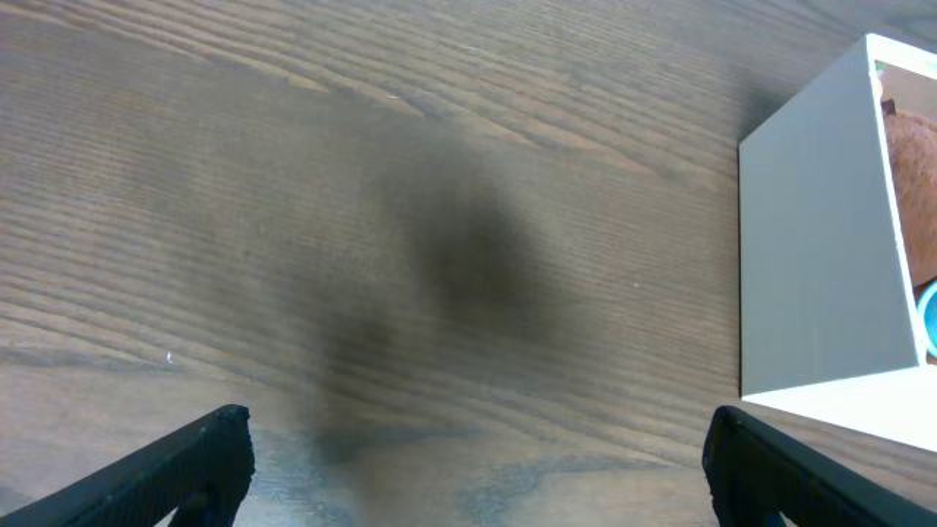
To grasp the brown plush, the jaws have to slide right.
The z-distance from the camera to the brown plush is 25 centimeters.
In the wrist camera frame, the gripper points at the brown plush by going up.
